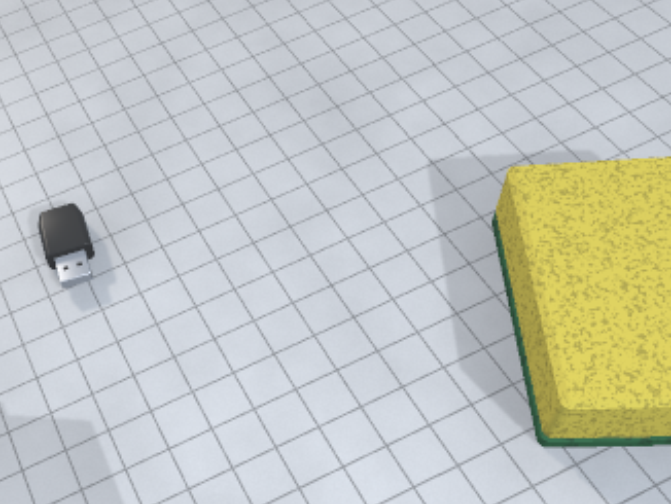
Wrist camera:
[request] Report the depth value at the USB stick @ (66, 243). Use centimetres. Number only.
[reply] 29.1
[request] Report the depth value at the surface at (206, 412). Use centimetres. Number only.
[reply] 26.1
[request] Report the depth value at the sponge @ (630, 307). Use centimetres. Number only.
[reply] 25.6
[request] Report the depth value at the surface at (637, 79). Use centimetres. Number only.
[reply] 36.0
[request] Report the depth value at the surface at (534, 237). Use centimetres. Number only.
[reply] 27.1
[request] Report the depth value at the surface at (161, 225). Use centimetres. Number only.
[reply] 31.0
